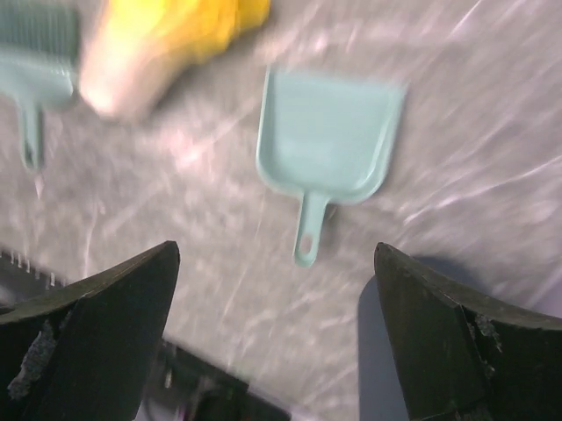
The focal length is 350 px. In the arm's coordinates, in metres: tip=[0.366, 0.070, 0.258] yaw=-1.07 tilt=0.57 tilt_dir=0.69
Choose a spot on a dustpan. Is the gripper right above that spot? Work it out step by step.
Dustpan: pixel (329, 140)
Spot straight below the gripper: (313, 155)
Offset right in the picture ~ 0.018 m
Offset up in the picture ~ 0.016 m
Picture right, in the arm's axes = (cos(yaw), sin(yaw)) = (cos(-1.07), sin(-1.07)) = (0.480, -0.877)
Picture up, in the arm's axes = (-sin(yaw), cos(yaw)) = (0.877, 0.480)
Move = offset right * picture right + offset up * picture up = 0.018 * (0.480, -0.877) + 0.016 * (0.877, 0.480) = (0.023, -0.008) m
Goal = tip + move = (0.366, 0.070) + (0.023, -0.008) = (0.389, 0.062) m
Distance to move = sqrt(0.023**2 + (-0.008)**2) = 0.024 m
Lined up (within 0.02 m)? 0.024 >= 0.02, so no
